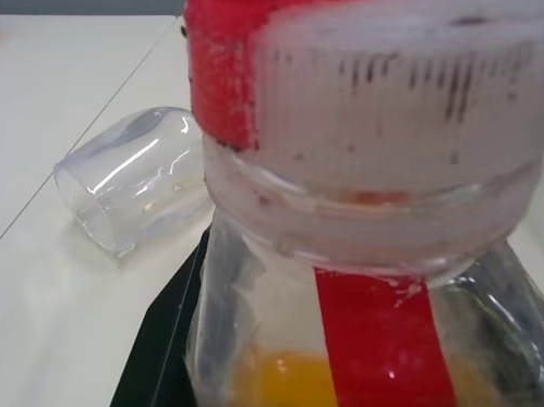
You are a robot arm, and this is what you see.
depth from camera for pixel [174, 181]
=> About 28.9 cm.
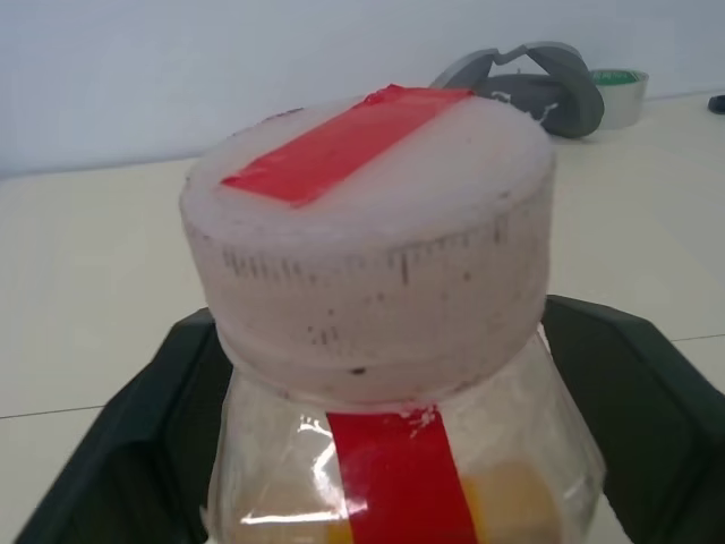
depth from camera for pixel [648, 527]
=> About 6.8 cm.
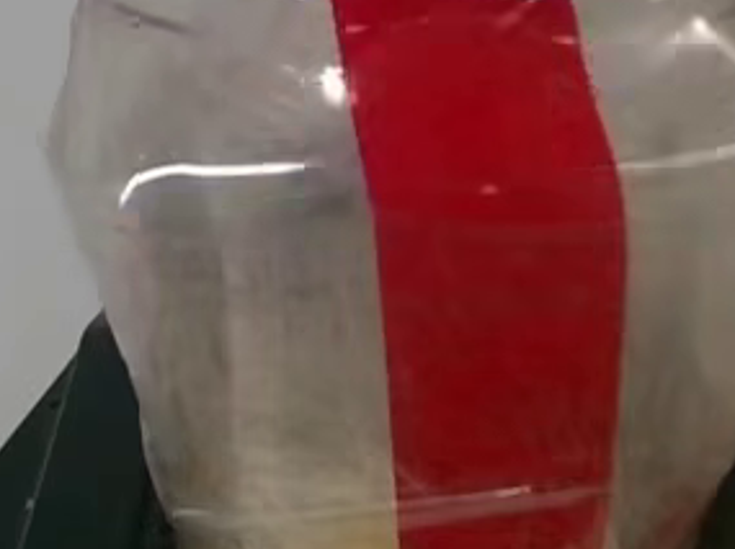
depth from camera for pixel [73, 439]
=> About 6.7 cm.
